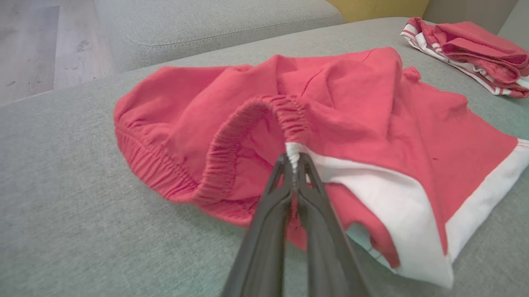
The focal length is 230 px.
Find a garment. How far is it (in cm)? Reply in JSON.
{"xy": [231, 129], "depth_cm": 10.9}
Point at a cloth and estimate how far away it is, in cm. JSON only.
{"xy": [461, 44], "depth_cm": 28.2}
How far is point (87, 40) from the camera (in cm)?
108.4
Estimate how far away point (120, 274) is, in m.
0.107
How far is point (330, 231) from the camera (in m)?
0.068
